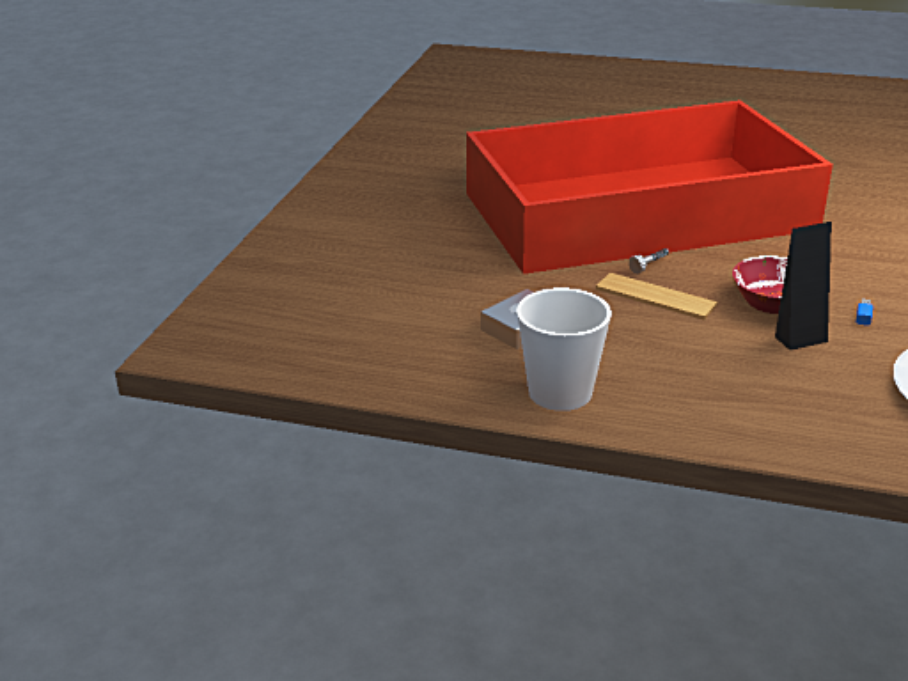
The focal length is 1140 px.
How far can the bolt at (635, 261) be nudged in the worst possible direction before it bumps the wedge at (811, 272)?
16.6 cm
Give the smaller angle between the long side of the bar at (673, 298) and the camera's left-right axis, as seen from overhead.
33 degrees
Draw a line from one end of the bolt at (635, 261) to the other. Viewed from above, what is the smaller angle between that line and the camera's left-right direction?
39 degrees
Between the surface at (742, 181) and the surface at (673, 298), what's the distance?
17.3 cm
